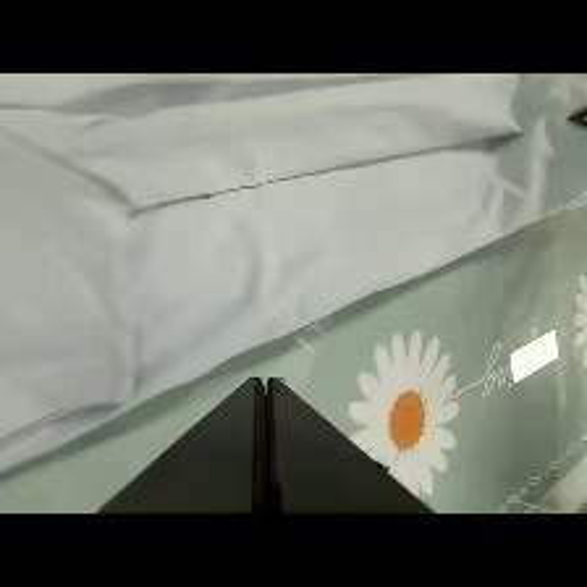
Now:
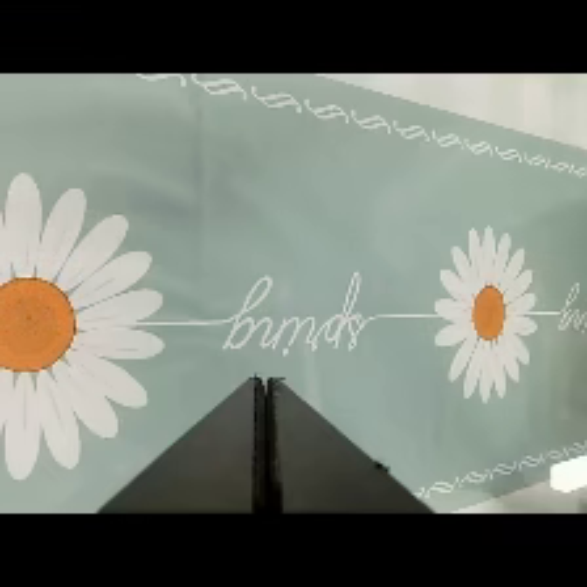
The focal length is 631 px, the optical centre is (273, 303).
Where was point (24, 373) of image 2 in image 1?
out of view
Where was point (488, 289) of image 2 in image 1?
[412, 403]
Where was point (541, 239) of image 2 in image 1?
[462, 325]
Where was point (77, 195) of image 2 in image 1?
out of view
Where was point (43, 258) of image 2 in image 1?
out of view
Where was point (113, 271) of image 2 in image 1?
out of view
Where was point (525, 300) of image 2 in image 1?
[452, 393]
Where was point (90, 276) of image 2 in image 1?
out of view
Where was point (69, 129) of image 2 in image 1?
out of view
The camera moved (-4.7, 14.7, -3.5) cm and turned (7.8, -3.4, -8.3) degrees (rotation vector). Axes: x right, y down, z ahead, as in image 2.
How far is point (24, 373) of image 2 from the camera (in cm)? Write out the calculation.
Match in image 1: out of view, so can't triangulate
Depth by eye ≈ 25.2 cm
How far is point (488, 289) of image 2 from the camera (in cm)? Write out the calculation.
Match in image 1: (412, 403)
Lens distortion: small
Without the rotation = (412, 403) rotated by (-7.8, 3.4, 8.3) degrees = (434, 519)
Parallax in y = 519 - 289 = 230 px
Pixels from centre = 519 - 303 = 216 px
Depth = (focal length · move down - pixels from centre · move ahead) / parallax = (631 · 14.7 - 216 · (-3.5)) / 230 = (9275.7 - (-756)) / 230 = 10031.7 / 230 = 43.6 cm
